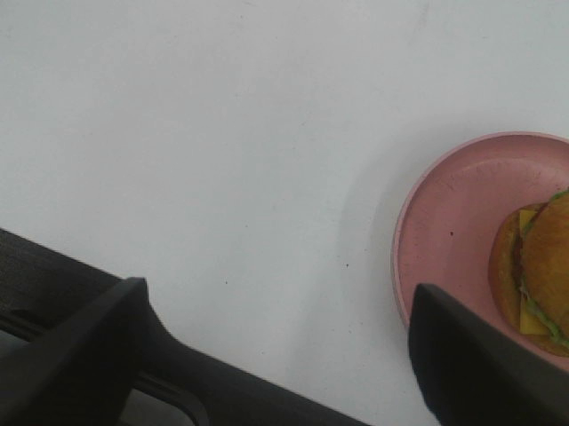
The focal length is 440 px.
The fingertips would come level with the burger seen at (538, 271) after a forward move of 122 mm.
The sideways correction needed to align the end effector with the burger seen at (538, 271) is 149 mm to the right.
